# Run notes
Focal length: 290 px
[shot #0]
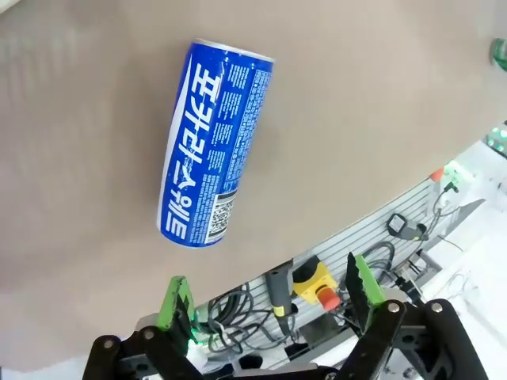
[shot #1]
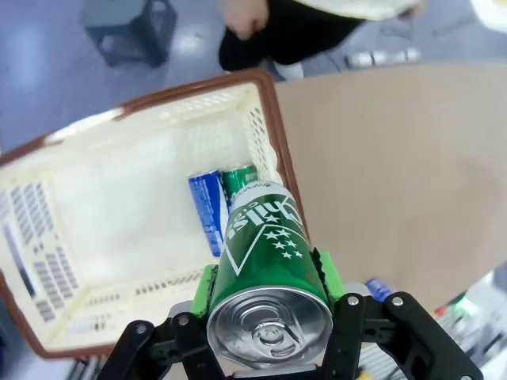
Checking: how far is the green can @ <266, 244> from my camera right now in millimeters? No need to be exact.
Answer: 124mm
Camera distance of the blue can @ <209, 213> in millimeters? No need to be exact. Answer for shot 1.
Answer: 418mm
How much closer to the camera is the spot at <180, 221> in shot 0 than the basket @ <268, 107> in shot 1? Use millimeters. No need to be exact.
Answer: 77mm
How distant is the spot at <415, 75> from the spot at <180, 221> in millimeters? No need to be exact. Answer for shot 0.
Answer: 274mm
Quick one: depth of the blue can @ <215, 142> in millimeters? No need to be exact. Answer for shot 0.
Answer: 159mm
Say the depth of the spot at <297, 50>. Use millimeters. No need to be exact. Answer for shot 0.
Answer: 199mm
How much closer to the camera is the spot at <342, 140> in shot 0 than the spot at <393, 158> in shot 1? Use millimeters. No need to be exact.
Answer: 241mm
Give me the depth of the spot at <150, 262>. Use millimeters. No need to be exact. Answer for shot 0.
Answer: 254mm
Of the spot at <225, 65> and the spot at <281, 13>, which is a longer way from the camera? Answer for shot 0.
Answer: The spot at <281, 13>
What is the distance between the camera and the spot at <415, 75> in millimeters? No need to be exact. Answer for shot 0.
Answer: 256mm
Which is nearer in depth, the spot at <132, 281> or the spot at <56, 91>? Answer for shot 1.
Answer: The spot at <132, 281>
